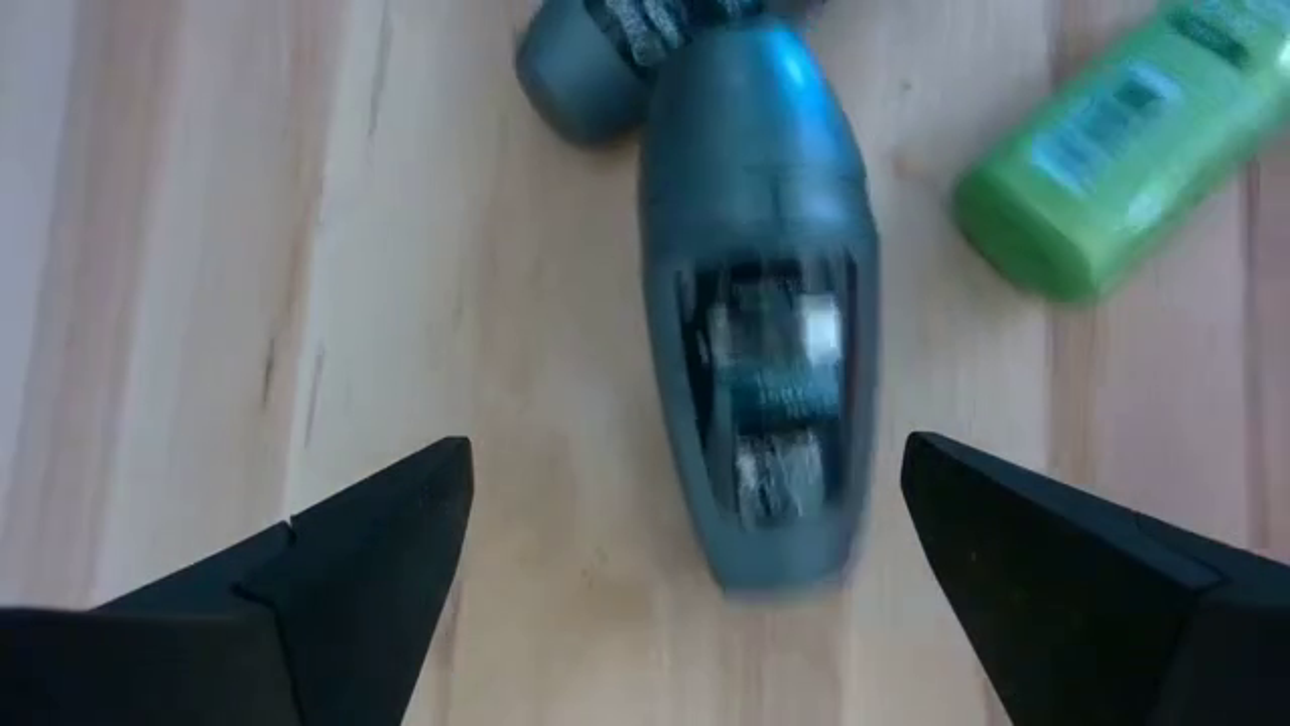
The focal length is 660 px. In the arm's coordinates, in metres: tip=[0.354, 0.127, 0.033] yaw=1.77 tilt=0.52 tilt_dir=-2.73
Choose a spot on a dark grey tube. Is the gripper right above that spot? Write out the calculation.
Dark grey tube: pixel (756, 345)
Spot straight below the gripper: (708, 473)
Gap right in the image ≈ 0.009 m
Gap up in the image ≈ 0.023 m
Image right, in the arm's axes = (cos(yaw), sin(yaw)) = (cos(1.77), sin(1.77)) = (-0.198, 0.980)
Image up, in the arm's axes = (-sin(yaw), cos(yaw)) = (-0.980, -0.198)
Move = gap right × image right + gap up × image up = 0.009 × (-0.198, 0.980) + 0.023 × (-0.980, -0.198) = (-0.024, 0.004) m
New position = tip + move = (0.354, 0.127) + (-0.024, 0.004) = (0.330, 0.131) m
Distance to move = √((-0.024)² + 0.004²) = 0.024 m
Lined up (within 0.02 m)? 0.024 ≥ 0.02, so no
